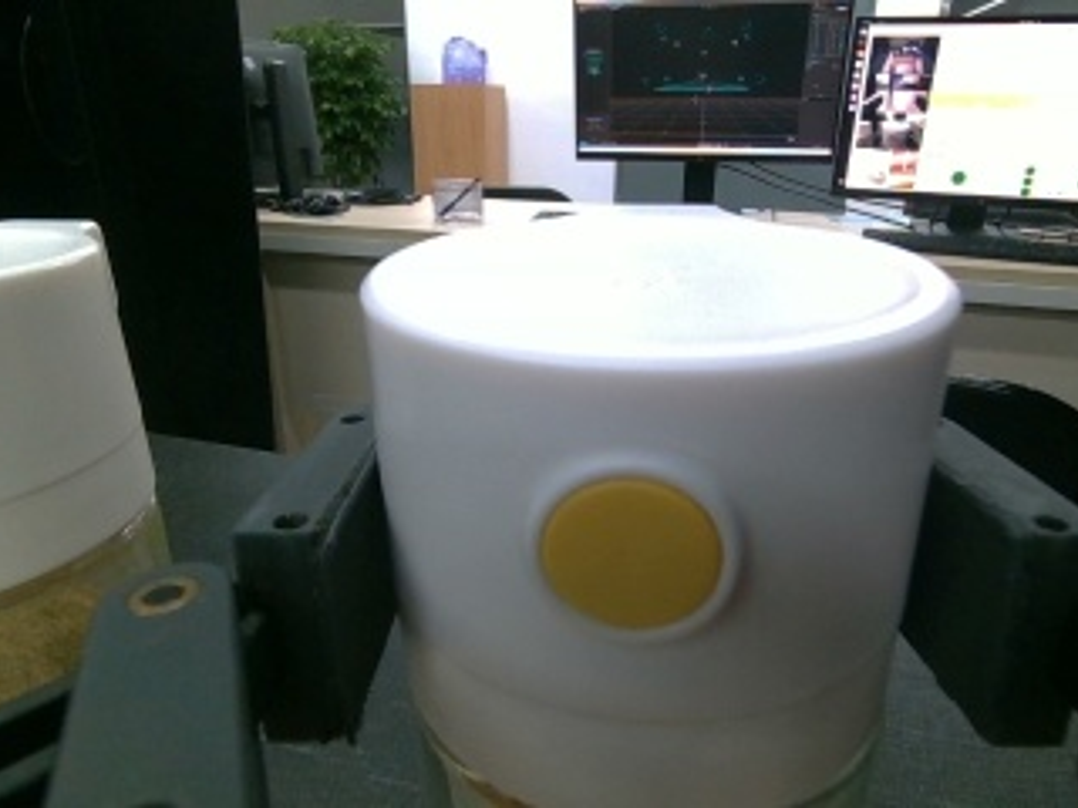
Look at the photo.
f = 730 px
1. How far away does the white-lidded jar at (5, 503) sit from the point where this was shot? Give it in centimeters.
10.9 centimeters
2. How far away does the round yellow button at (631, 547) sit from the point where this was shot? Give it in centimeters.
6.0 centimeters
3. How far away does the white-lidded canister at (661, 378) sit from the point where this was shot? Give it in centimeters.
5.5 centimeters
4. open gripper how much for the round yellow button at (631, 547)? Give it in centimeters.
1.5 centimeters
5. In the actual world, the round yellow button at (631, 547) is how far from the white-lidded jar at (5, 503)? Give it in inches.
4.0 inches
